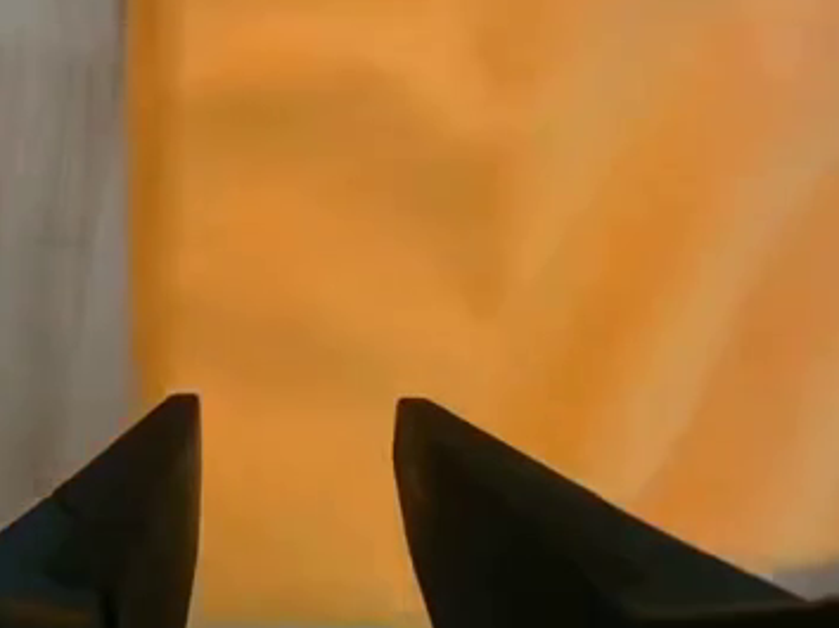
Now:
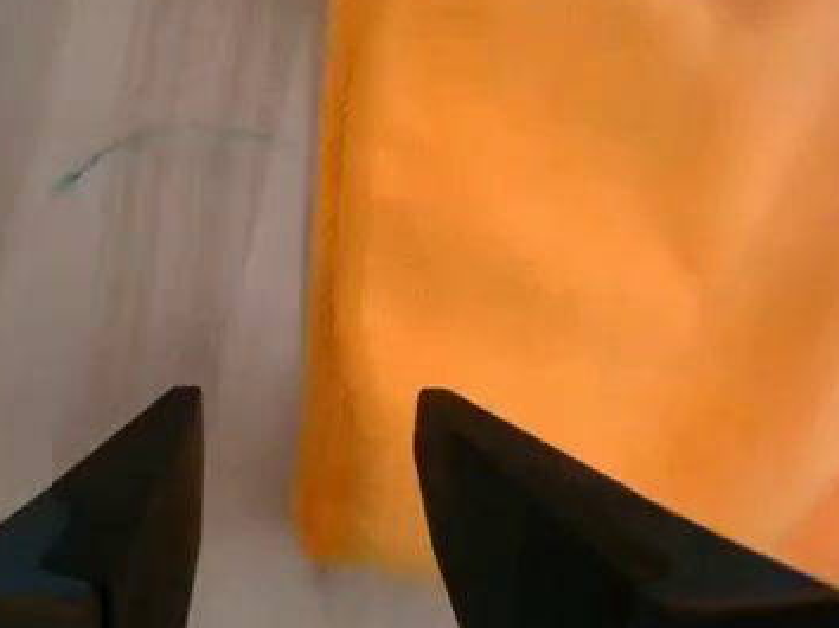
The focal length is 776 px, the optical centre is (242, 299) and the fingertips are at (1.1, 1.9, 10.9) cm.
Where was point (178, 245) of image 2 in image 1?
[14, 346]
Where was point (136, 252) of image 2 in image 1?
out of view
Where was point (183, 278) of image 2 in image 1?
[21, 372]
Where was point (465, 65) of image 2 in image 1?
[259, 166]
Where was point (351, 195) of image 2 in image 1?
[164, 293]
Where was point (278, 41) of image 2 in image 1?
[90, 158]
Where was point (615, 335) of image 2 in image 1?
[424, 385]
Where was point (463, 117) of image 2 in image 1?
[262, 212]
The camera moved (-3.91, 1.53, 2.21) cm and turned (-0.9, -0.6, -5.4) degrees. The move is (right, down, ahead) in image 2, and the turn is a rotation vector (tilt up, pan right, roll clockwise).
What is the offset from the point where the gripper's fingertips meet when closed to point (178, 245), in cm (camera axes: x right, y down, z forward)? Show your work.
Same point in image 1: (14, 346)
Lens distortion: small
With the camera's turn undone = (14, 346) rotated by (0.9, 0.6, 5.4) degrees = (20, 312)
Shift in x = 20 - 178 = -158 px
Pixels from centre = 20 - 242 = -222 px
Depth = (focal length × move right - pixels from centre × move ahead) / shift = (776 × (-3.91) - (-222) × 2.21) / (-158) = (-3034.16 - (-490.62)) / (-158) = -2543.54 / (-158) = 16.1 cm
Right of the camera = (x - centre x) × depth / focal length = (178 - 242) × 16.1 / 776 = -1.3 cm
Down from the camera = (y - centre y) × depth / focal length = (245 - 299) × 16.1 / 776 = -1.1 cm
Offset = (right, down, depth) - fingertips = (-1.3, -1.1, 16.1) - (1.1, 1.9, 10.9) = (-2.4, -3.0, 5.2) cm
Between the fingers? no
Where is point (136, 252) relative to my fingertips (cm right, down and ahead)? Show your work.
Same point in image 1: out of view, so can't triangulate
Depth ≈ 15.7 cm
Right of the camera = (x - centre x) × depth / focal length = (136 - 242) × 15.7 / 776 = -2.1 cm
Down from the camera = (y - centre y) × depth / focal length = (252 - 299) × 15.7 / 776 = -1.0 cm
Offset = (right, down, depth) - fingertips = (-2.1, -1.0, 15.7) - (1.1, 1.9, 10.9) = (-3.2, -2.9, 4.8) cm
Between the fingers? no
